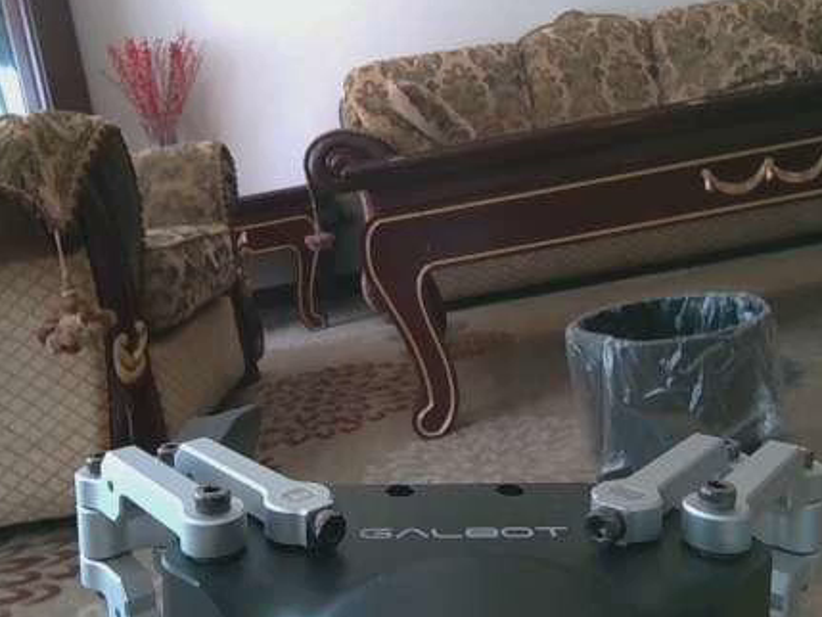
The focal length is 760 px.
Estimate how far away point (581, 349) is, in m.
0.84
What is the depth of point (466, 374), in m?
1.75
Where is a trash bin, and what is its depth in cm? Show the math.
Pixel: (671, 368)
Edge pixels: (581, 398), (776, 358)
Size in the image = √((776 − 581)² + (398 − 358)²) = 199 px
Real size ≈ 20.8 cm
Distance from the camera = focal length × real size / size in the image = 760 × 20.8 / 199 = 79.4 cm
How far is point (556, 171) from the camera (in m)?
1.33
